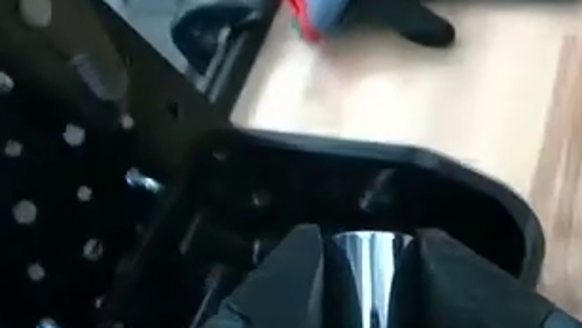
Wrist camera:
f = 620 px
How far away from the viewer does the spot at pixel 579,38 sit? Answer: 32.8 centimetres
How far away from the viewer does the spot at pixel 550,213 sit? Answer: 28.9 centimetres
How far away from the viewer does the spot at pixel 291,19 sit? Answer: 45.5 centimetres
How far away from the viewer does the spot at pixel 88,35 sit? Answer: 16.3 centimetres
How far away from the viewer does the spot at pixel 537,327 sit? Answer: 6.9 centimetres
